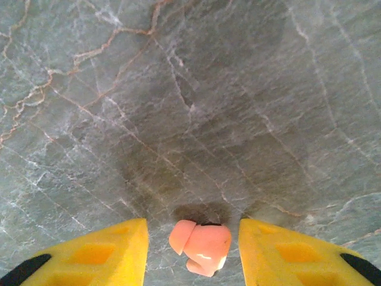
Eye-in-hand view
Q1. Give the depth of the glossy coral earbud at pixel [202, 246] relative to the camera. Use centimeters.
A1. 8.6

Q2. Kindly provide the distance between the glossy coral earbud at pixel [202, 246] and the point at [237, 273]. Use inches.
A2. 1.3

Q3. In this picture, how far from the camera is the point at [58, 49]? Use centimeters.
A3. 6.5

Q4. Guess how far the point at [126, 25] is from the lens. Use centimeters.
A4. 6.0

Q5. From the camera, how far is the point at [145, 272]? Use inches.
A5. 4.4

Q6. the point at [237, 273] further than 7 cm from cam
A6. yep

